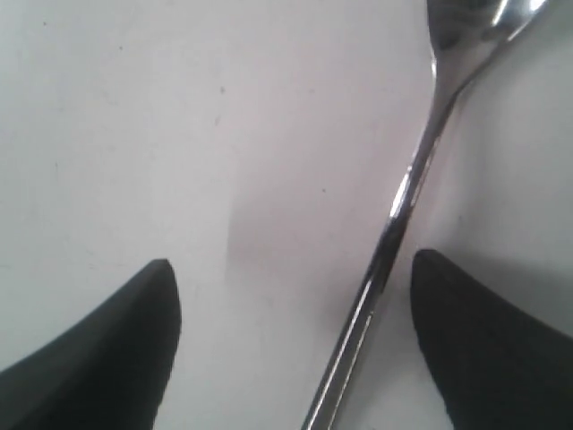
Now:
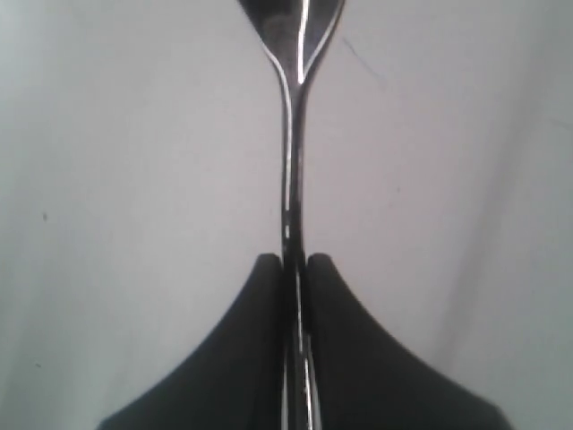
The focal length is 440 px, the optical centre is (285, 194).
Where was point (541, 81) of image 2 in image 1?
out of view
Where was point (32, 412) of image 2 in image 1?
out of view
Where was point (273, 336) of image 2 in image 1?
on the gripper
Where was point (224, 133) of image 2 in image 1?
out of view
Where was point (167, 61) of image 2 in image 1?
out of view
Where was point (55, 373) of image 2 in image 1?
out of view
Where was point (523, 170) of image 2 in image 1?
out of view
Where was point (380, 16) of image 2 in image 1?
out of view
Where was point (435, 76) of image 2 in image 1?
out of view
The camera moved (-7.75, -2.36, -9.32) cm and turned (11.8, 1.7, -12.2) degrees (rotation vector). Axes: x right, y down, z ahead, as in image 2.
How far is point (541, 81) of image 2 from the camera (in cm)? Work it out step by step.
Match in image 1: out of view, so can't triangulate
Estimated depth ≈ 21.5 cm
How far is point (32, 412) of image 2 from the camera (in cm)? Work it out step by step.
Match in image 1: out of view, so can't triangulate
Estimated depth ≈ 26.5 cm
